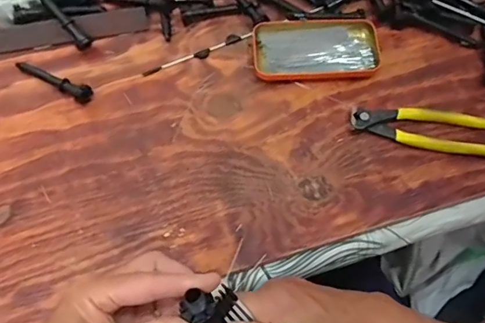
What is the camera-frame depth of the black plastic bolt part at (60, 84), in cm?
49.1
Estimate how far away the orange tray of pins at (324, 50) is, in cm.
52.1
